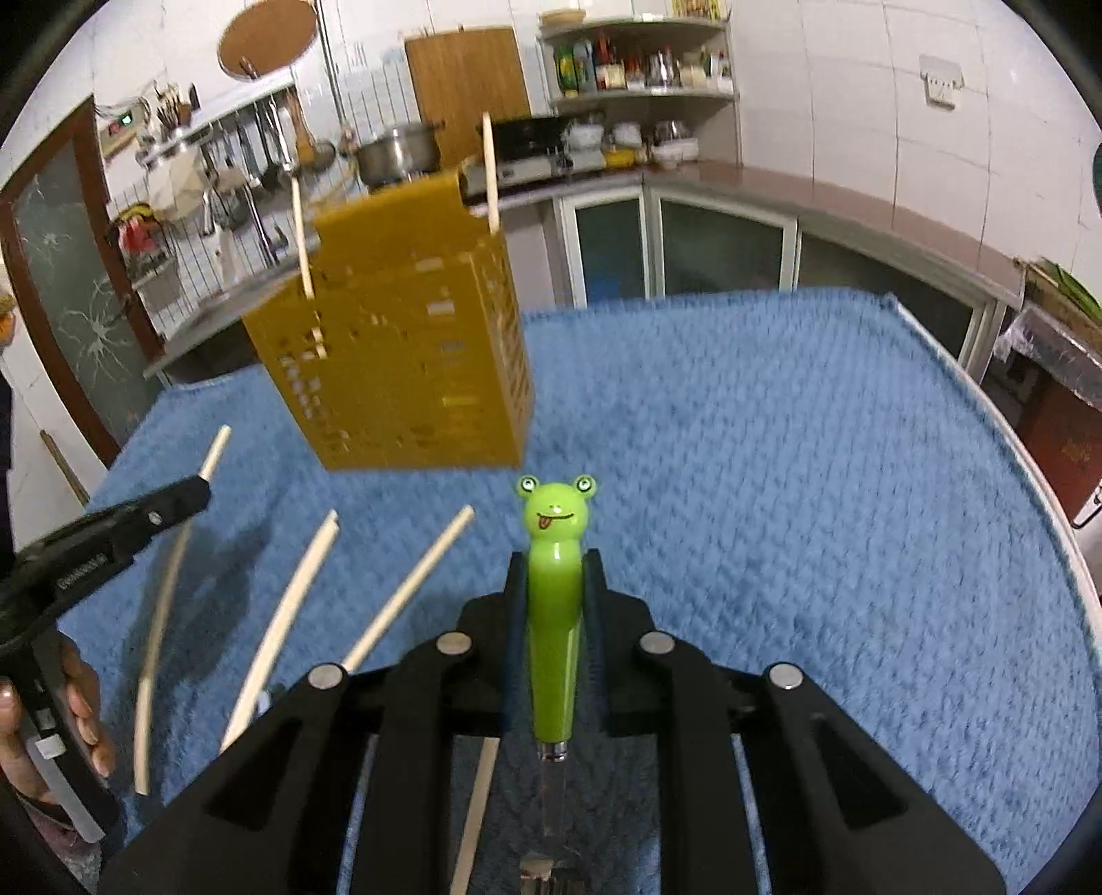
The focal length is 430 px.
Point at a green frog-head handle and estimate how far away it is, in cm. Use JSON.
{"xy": [556, 514], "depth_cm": 11.5}
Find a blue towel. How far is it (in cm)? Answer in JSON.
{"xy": [809, 498], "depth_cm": 20.5}
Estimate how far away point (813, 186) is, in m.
0.92
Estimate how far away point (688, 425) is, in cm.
26.1
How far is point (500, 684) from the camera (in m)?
0.07
